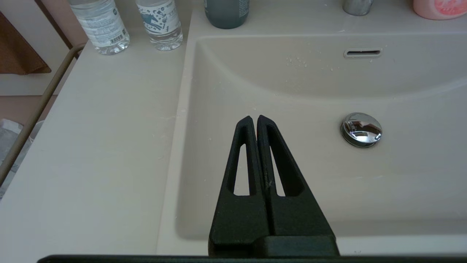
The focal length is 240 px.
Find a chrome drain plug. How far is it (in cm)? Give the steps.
Position in the image: (360, 129)
Edges: (340, 130), (381, 130)
Size in pixels = 381 − 340 = 41 px
Physical size ≈ 7.1 cm
Depth = focal length × physical size / size in pixels = 240 × 7.1 / 41 = 41.6 cm
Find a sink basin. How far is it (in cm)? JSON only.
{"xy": [388, 187], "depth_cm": 37.5}
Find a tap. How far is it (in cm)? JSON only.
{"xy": [357, 11], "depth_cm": 41.8}
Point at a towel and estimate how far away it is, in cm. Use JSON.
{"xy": [22, 62], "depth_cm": 56.0}
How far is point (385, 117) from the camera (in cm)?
44.6
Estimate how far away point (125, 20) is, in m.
0.486
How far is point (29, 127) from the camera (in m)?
0.406
